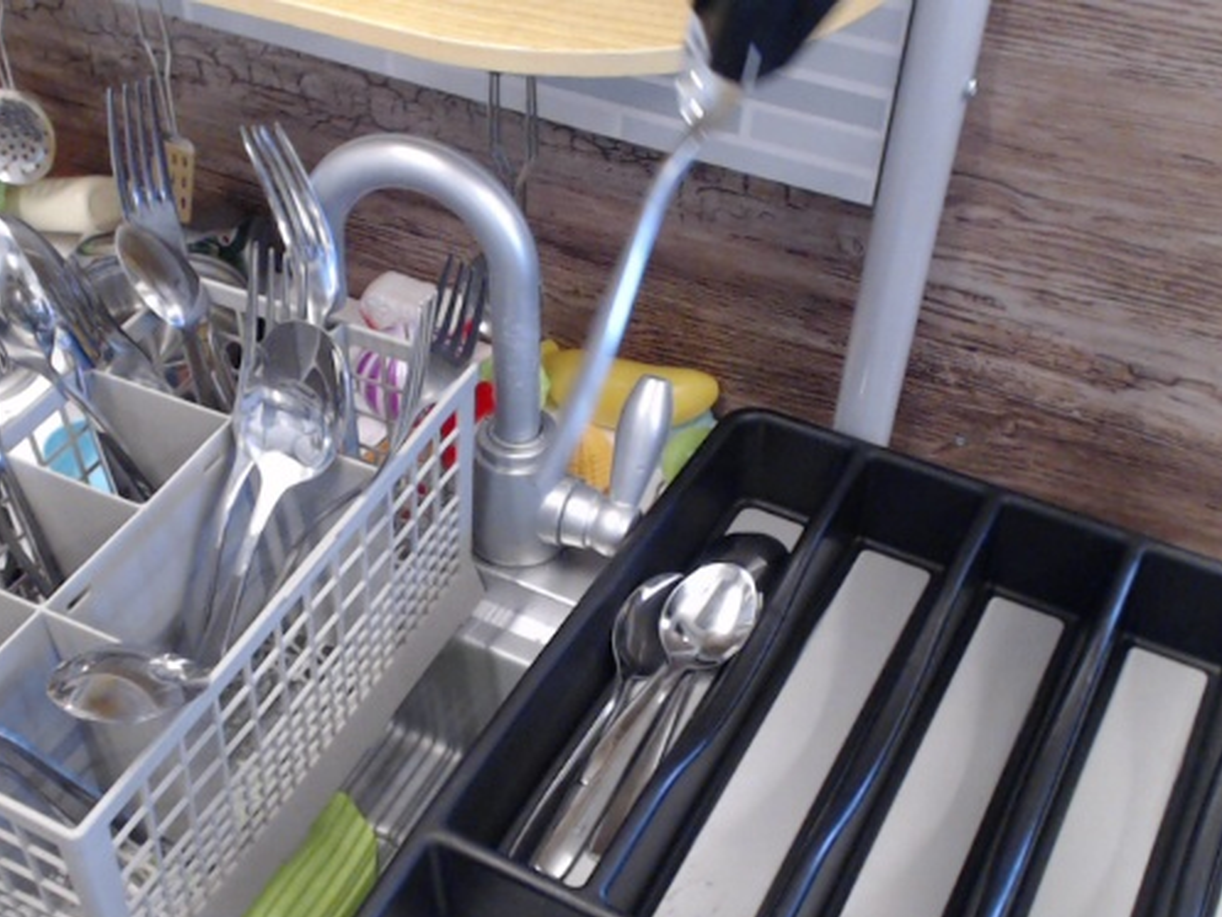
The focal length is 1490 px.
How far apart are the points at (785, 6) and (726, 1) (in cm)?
2.5
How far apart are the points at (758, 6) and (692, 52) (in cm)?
2.9
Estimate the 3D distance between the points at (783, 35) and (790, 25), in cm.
0.5
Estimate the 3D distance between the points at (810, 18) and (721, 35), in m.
0.024
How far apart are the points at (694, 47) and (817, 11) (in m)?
0.033
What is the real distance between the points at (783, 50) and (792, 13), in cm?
1.4
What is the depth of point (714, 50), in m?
0.404
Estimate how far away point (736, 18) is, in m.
0.392
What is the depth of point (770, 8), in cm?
40.9
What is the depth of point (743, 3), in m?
0.387
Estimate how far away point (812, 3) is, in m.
0.393
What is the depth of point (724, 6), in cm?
38.6
